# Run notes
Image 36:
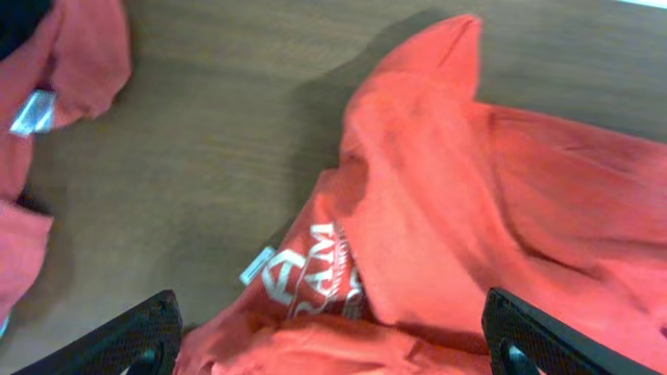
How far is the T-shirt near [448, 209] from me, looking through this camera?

27.3 centimeters

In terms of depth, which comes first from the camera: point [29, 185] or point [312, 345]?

point [312, 345]

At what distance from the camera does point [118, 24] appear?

28.9 centimeters

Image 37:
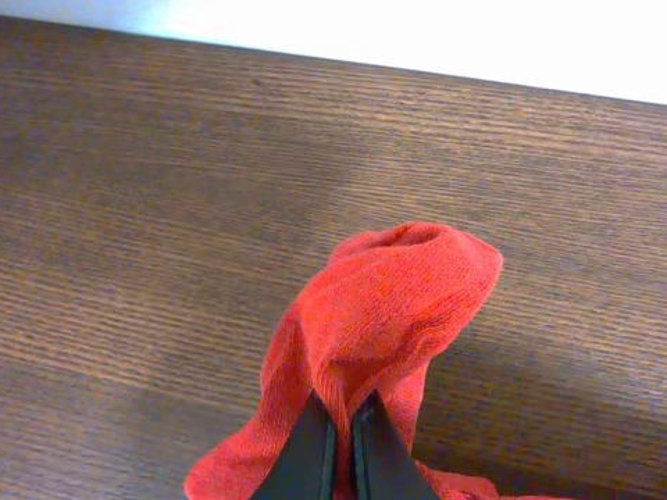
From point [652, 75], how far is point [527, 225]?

7.7 centimeters

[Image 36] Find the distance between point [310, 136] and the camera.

30.4 centimeters

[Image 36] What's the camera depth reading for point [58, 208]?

27.3 centimeters

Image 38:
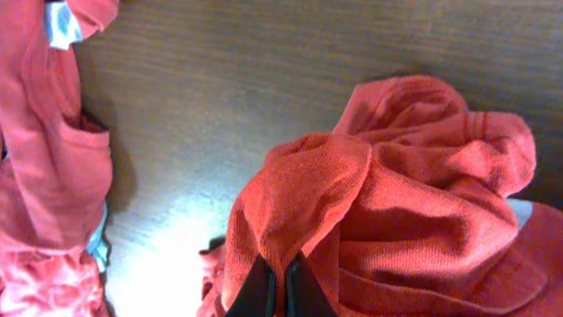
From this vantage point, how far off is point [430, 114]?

17.3 centimeters

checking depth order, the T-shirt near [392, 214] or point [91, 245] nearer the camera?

the T-shirt near [392, 214]

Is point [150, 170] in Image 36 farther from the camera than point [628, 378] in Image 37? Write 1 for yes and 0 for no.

1

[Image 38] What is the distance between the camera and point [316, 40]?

18.9 centimeters

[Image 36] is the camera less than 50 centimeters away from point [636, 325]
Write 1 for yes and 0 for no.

1

